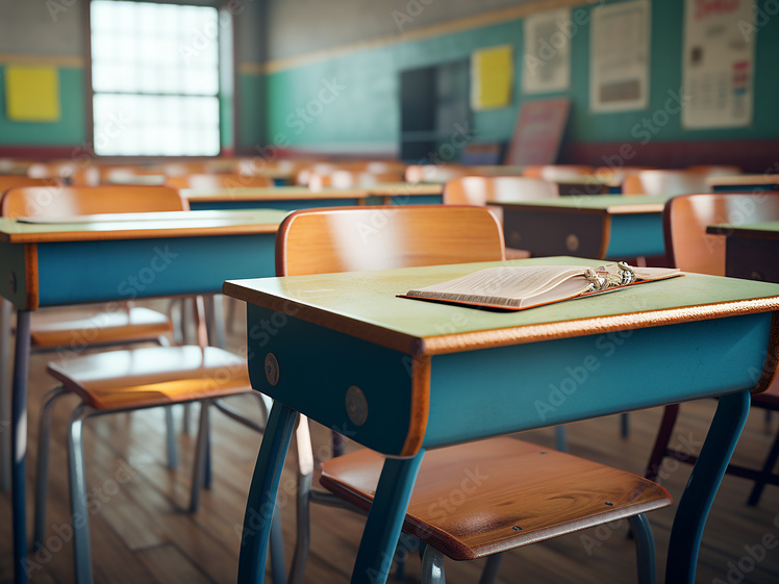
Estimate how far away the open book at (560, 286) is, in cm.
97.6
